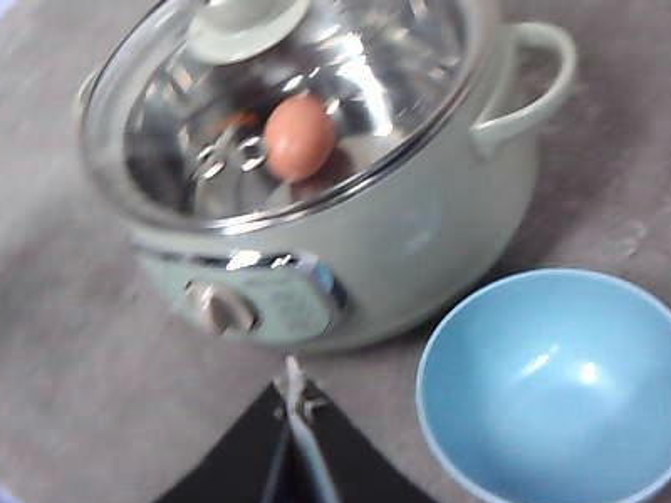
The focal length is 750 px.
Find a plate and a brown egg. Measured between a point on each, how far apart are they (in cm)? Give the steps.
Plate: at (561, 389), depth ≈ 37.6 cm
Brown egg: at (297, 134), depth ≈ 44.5 cm
Offset in the image plane ≈ 19.0 cm
Depth offset = 44.5 - 37.6 = 6.9 cm
Straight-line distance = sqrt(offset in the image plane^2 + depth offset^2) = sqrt(19.0^2 + 6.9^2) = 20.2 cm
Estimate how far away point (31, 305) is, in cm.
57.4
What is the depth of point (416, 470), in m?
0.390
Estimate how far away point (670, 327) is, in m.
0.330
